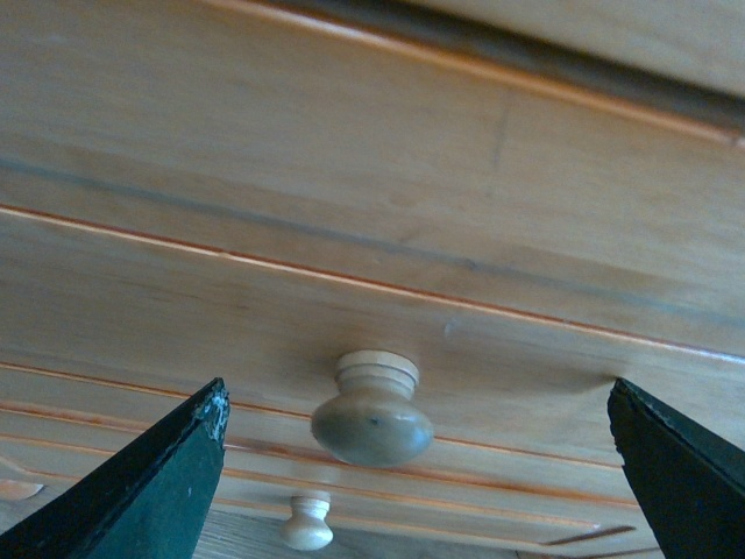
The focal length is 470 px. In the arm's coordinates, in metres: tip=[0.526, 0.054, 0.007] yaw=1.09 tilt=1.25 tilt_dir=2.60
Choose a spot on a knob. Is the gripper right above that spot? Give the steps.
Knob: at (370, 425)
Where the gripper would land: (409, 388)
Error right in the picture ~ -0.010 m
Error up in the picture ~ -0.013 m
Picture right, in the arm's axes = (cos(yaw), sin(yaw)) = (cos(1.09), sin(1.09)) = (0.462, 0.887)
Picture up, in the arm's axes = (-sin(yaw), cos(yaw)) = (-0.887, 0.462)
Move = error right * picture right + error up * picture up = -0.010 * (0.462, 0.887) + (-0.013) * (-0.887, 0.462) = (0.007, -0.015) m
New position = tip + move = (0.526, 0.054) + (0.007, -0.015) = (0.533, 0.039) m
Distance to move = sqrt(0.007**2 + (-0.015)**2) = 0.017 m
Lined up (within 0.02 m)? 0.017 < 0.02, so yes
